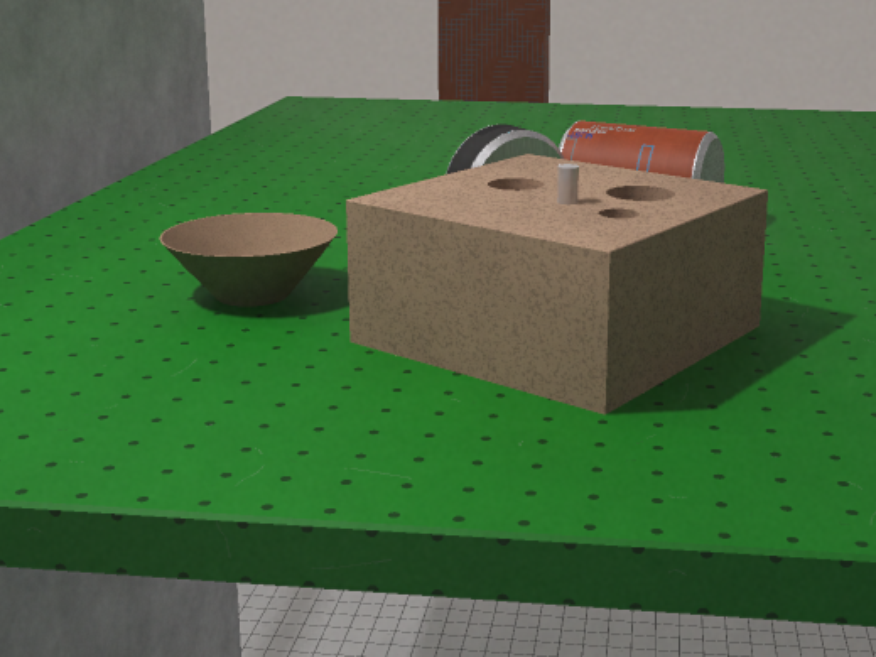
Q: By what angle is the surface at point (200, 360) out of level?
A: About 0°.
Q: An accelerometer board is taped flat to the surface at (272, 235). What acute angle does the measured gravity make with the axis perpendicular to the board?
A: About 52°.
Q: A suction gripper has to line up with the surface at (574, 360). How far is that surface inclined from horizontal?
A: About 90°.
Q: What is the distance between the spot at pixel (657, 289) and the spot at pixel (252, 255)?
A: About 0.295 metres.
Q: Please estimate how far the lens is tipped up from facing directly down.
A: About 71°.
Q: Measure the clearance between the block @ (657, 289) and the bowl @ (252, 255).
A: About 0.052 metres.
